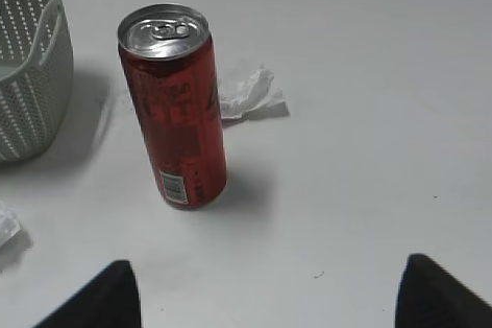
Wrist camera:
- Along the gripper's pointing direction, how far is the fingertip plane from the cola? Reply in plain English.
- 20.9 centimetres ahead.
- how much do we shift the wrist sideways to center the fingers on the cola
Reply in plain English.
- 5.5 centimetres to the left, roughly.
